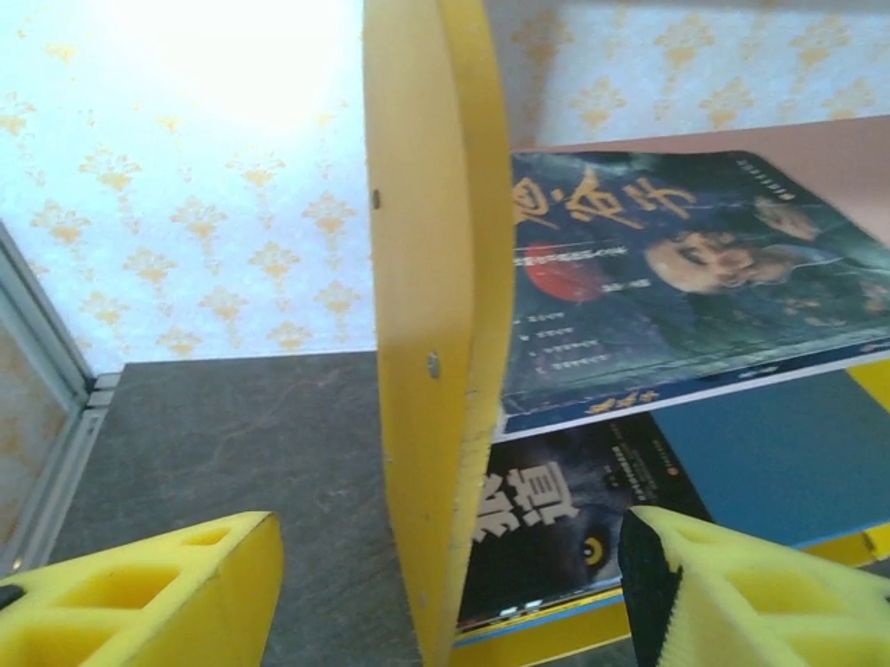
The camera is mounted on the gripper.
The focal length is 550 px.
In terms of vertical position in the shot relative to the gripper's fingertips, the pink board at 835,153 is further up.
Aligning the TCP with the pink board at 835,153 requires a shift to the right.
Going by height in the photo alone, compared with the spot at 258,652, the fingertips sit higher.
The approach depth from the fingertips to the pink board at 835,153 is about 12.3 inches.
